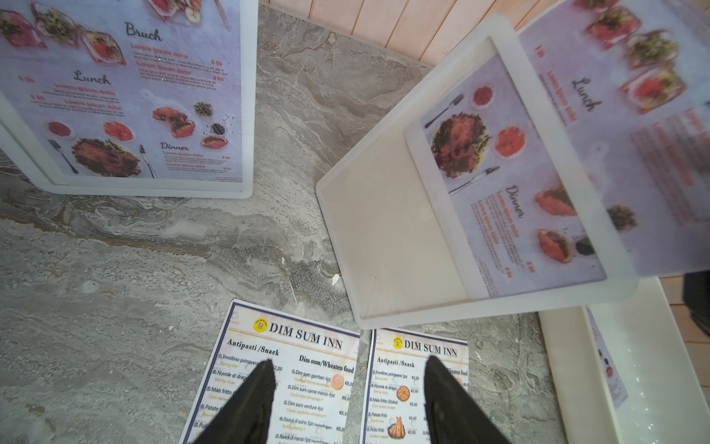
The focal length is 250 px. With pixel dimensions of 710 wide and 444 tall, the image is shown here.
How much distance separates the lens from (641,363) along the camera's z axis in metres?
0.416

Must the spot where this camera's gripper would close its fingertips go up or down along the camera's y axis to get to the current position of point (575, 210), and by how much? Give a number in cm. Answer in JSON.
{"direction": "up", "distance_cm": 5.9}

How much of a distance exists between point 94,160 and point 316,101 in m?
0.242

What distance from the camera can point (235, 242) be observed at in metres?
0.256

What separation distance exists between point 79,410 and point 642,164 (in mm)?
374

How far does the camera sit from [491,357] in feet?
1.090

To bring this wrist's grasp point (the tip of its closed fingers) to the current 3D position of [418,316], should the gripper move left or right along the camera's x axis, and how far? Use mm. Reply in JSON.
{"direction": "right", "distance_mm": 59}

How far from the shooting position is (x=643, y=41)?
11.0 centimetres

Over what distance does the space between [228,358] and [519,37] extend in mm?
308

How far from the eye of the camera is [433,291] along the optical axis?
7.91 inches

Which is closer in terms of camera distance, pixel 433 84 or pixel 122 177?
pixel 433 84

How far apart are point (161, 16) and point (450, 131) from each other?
186 millimetres

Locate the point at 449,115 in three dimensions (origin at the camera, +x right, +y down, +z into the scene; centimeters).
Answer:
(7.1, -7.4, 17.5)

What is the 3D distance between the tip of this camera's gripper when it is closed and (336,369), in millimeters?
182

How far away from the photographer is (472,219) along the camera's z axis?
17.1 centimetres

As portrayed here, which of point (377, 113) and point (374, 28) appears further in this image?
point (374, 28)

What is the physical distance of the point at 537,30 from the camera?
136mm

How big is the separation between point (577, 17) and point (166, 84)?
0.786ft

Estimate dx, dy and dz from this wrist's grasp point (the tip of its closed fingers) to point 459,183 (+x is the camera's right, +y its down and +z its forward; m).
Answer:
(0.078, -0.079, 0.080)

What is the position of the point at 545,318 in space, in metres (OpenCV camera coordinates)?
(0.292, 0.127, 0.368)

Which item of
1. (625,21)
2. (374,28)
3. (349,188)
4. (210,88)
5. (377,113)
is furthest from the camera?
(374,28)

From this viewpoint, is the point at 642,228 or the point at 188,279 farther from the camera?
the point at 188,279

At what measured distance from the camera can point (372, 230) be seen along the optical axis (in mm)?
240

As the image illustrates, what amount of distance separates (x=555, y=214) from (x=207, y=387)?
0.930 feet

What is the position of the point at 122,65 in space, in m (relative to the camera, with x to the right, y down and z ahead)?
(-0.138, -0.092, 0.152)

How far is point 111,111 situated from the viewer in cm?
17.1

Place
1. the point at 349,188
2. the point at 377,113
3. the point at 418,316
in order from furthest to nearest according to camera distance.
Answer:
the point at 377,113 → the point at 349,188 → the point at 418,316
